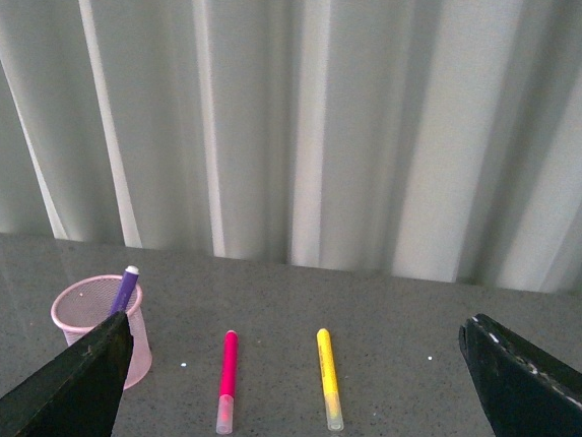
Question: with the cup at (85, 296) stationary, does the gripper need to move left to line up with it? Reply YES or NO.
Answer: YES

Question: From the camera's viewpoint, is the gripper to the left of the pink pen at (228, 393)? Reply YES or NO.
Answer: NO

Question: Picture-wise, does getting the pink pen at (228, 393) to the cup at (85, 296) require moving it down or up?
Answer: up

